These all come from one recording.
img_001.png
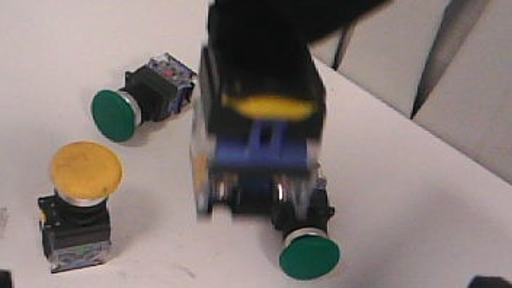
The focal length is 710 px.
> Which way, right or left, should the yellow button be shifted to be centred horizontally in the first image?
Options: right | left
right
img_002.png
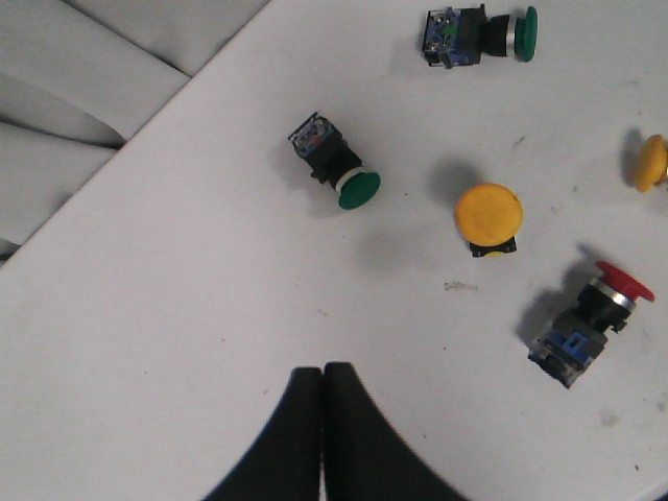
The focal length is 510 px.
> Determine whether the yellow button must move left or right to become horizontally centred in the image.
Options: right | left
left
